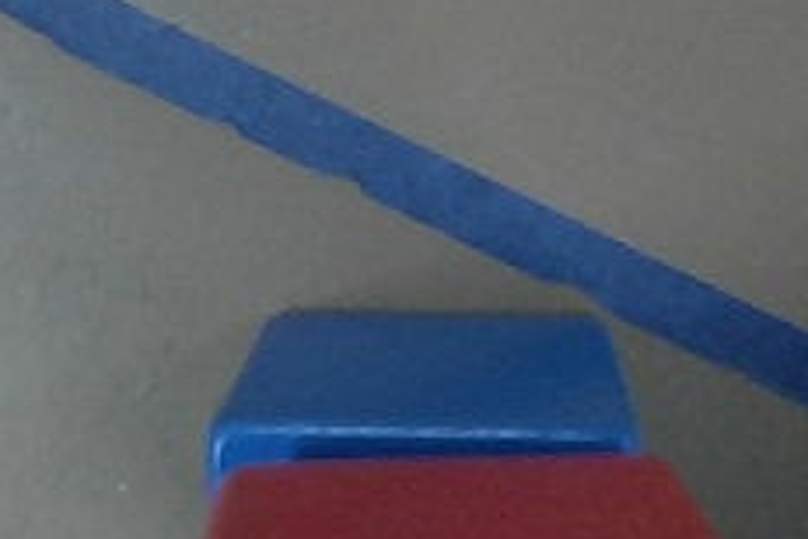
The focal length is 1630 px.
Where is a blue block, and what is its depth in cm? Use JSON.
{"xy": [337, 386], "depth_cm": 19.7}
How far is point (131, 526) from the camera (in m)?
0.24
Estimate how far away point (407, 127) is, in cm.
22.4
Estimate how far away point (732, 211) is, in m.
0.22
